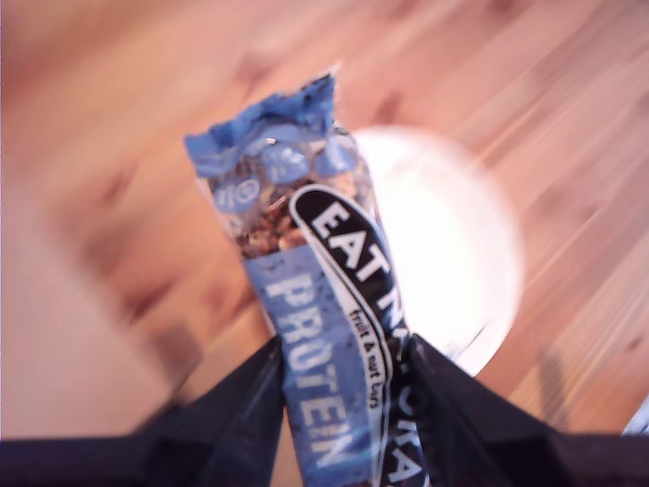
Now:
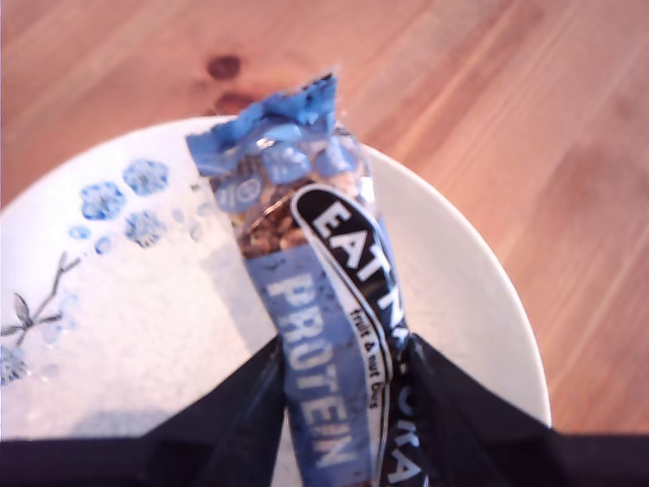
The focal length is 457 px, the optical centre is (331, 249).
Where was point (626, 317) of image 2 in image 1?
[565, 263]
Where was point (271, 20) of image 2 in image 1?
[417, 83]
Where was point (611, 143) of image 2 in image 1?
[576, 181]
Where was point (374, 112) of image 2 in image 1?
[463, 142]
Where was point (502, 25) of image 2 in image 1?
[533, 109]
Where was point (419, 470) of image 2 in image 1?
moved
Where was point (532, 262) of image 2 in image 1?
[527, 230]
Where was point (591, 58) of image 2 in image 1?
[575, 136]
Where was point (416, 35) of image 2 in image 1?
[489, 105]
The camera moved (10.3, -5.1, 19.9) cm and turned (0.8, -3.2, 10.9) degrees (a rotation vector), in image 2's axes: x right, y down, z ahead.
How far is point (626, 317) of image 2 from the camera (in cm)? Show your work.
Same point in image 1: (565, 263)
Lens distortion: small
Without the rotation = (565, 263) rotated by (-0.8, 3.2, -10.9) degrees = (597, 222)
Disparity in y = 222 - 317 = -95 px
Pixels from centre = 222 - 249 = -27 px
Depth = (focal length × move down - pixels from centre × move ahead) / disparity = (457 × (-5.1) - (-27) × 19.9) / (-95) = (-2330.7 - (-537.3)) / (-95) = -1793.4 / (-95) = 18.9 cm
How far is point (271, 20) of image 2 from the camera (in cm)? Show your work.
Same point in image 1: (417, 83)
Lens distortion: small
Without the rotation = (417, 83) rotated by (-0.8, 3.2, -10.9) degrees = (410, 73)
Disparity in x = 410 - 271 = 139 px
Pixels from centre = 410 - 331 = 79 px
Depth = (focal length × move right - pixels from centre × move ahead) / disparity = (457 × 10.3 - 79 × 19.9) / 139 = (4707.1 - 1572.1) / 139 = 3135 / 139 = 22.6 cm
